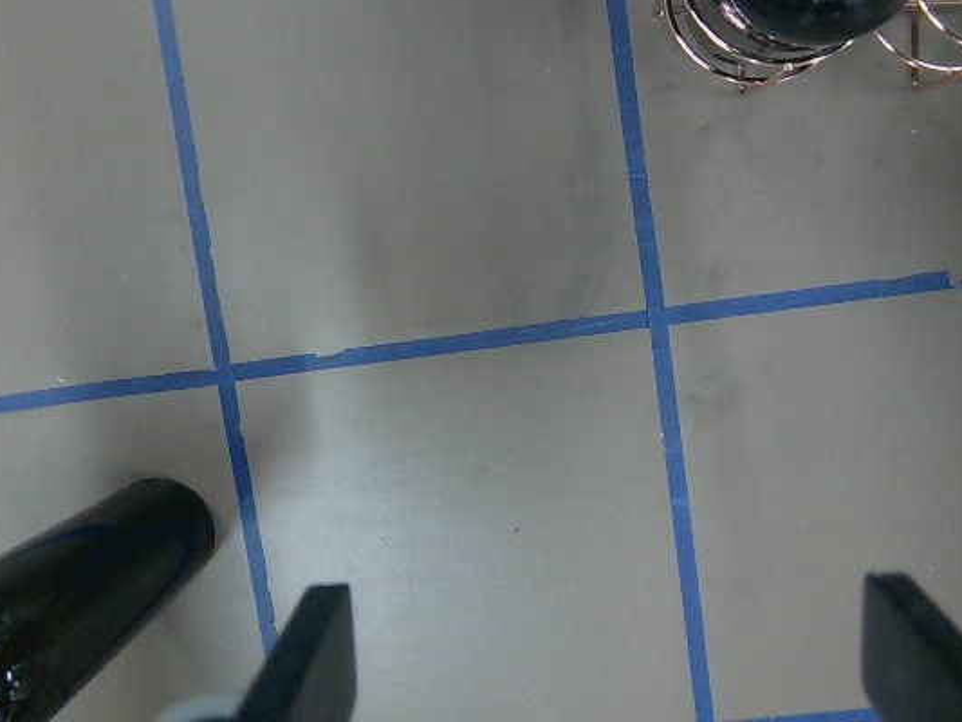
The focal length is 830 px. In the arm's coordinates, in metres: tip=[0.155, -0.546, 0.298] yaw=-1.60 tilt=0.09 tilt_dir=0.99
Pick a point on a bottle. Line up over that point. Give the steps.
Bottle: at (56, 605)
Spot straight below the gripper: (606, 370)
Offset right in the picture ~ -0.232 m
Offset up in the picture ~ -0.081 m
Picture right, in the arm's axes = (cos(yaw), sin(yaw)) = (cos(-1.60), sin(-1.60)) = (-0.029, -1.000)
Picture up, in the arm's axes = (-sin(yaw), cos(yaw)) = (1.000, -0.029)
Move = offset right * picture right + offset up * picture up = -0.232 * (-0.029, -1.000) + (-0.081) * (1.000, -0.029) = (-0.074, 0.234) m
Goal = tip + move = (0.155, -0.546) + (-0.074, 0.234) = (0.081, -0.312) m
Distance to move = sqrt((-0.074)**2 + 0.234**2) = 0.245 m
Already lined up (within 0.02 m)? 0.245 >= 0.02, so no
